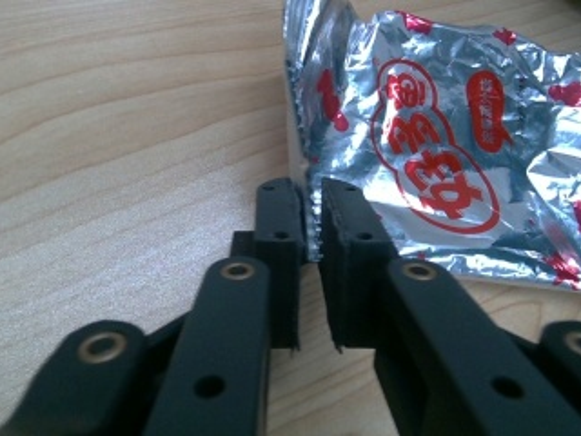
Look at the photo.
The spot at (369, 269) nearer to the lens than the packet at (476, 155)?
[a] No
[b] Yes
[b]
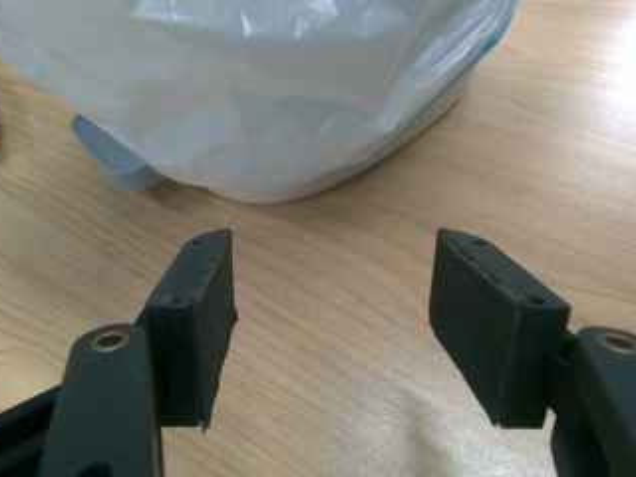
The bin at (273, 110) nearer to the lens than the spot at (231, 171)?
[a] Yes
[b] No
[a]
